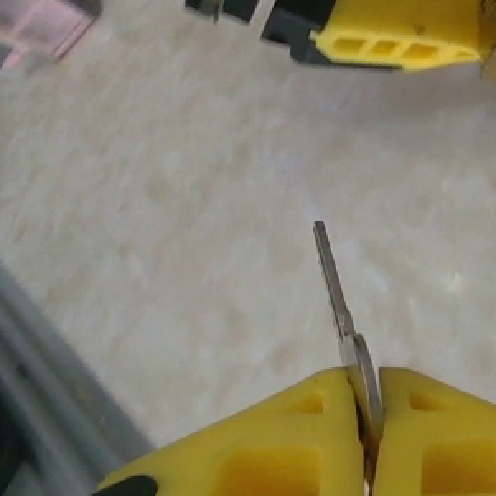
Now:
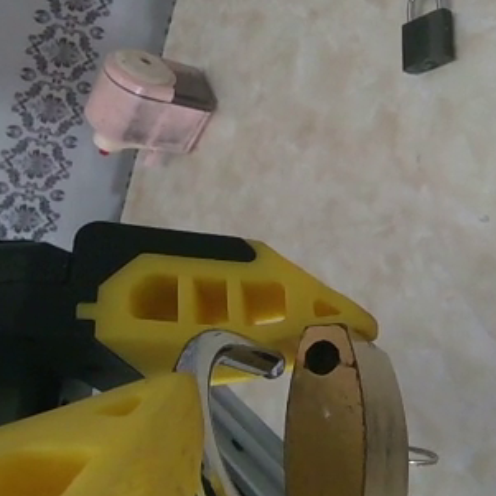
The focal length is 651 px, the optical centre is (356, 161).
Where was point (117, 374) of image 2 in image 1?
moved
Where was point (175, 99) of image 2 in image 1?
out of view
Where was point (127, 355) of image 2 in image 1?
moved
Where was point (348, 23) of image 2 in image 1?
out of view
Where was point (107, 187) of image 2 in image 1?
out of view
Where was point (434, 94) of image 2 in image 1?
out of view
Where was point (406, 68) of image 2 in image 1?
out of view
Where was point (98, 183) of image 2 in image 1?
out of view
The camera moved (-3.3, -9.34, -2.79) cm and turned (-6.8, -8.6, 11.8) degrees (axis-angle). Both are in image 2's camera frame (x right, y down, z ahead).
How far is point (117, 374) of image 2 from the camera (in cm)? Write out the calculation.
In image 1: it moved, so can't triangulate
Depth by eye: about 15.8 cm
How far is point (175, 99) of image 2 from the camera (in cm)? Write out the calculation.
In image 1: out of view, so can't triangulate
Depth by eye: about 51.8 cm
